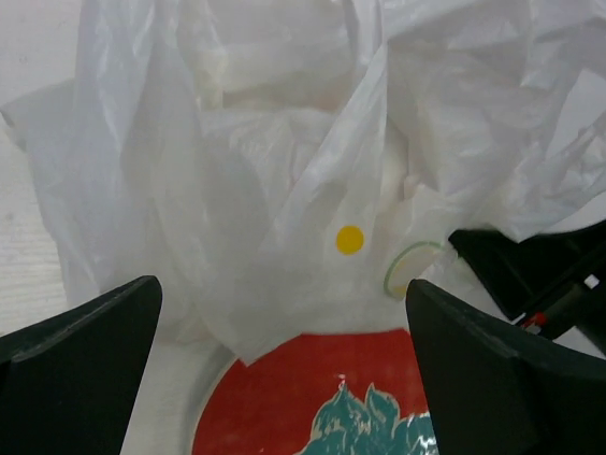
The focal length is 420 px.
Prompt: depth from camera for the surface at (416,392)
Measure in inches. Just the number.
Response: 13.3

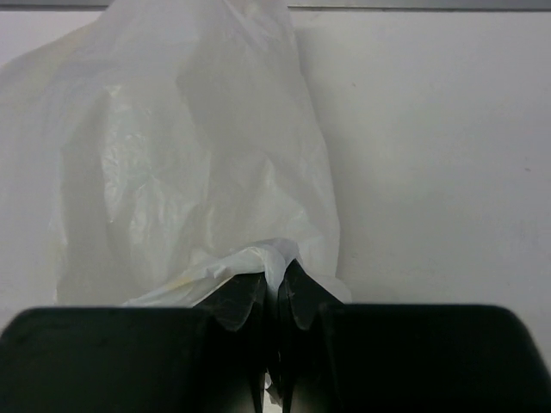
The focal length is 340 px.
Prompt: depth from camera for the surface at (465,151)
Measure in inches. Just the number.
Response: 12.1

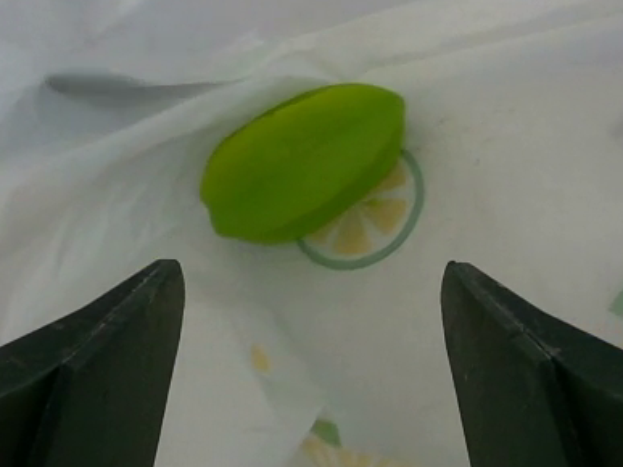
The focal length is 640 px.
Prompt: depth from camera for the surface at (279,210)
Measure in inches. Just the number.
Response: 10.6

